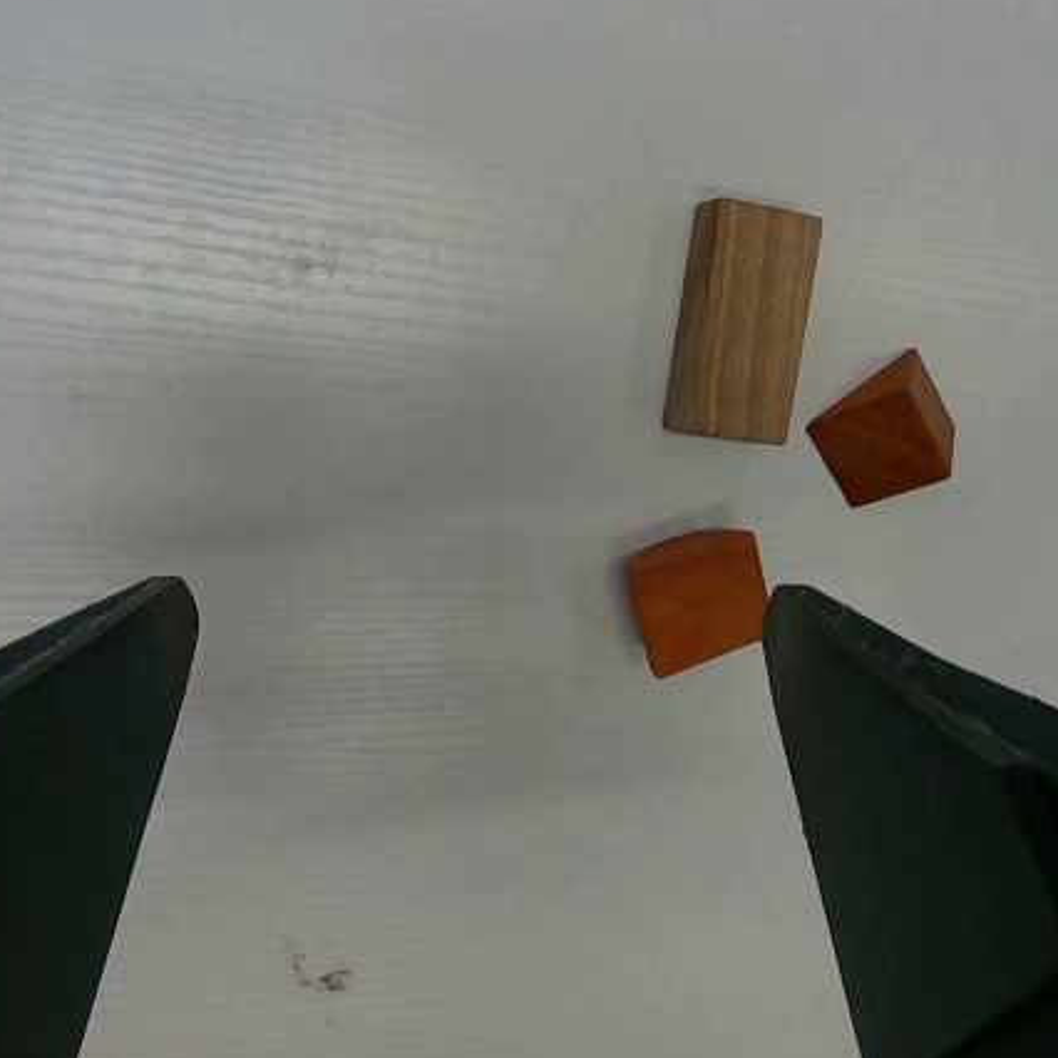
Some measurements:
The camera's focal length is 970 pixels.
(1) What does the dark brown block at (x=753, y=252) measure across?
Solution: 1.2 in
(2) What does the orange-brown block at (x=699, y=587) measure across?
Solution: 1.4 in
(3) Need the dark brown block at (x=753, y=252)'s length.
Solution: 2.3 in
